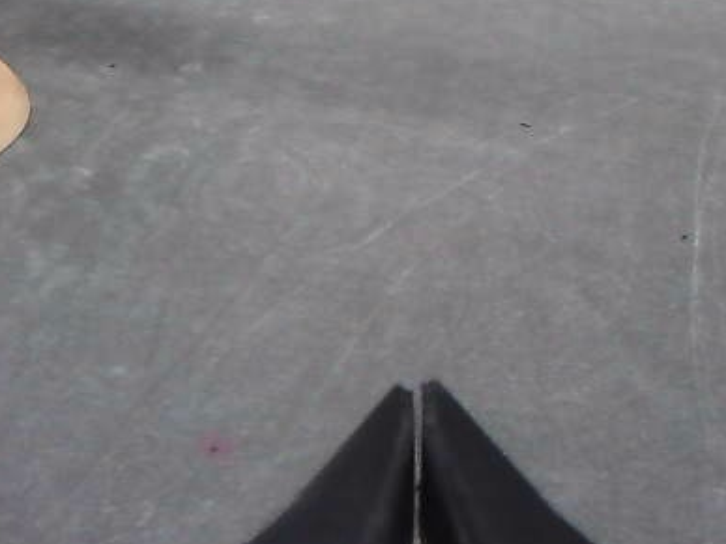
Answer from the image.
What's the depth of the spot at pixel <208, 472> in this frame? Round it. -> It's roughly 26 cm from the lens.
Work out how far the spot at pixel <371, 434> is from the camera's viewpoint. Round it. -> Estimated at 11 cm.
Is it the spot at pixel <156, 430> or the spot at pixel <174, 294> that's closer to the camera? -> The spot at pixel <156, 430> is closer to the camera.
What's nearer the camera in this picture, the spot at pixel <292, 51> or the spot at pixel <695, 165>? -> It looks like the spot at pixel <695, 165> is nearer.
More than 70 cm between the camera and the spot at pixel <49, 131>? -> no
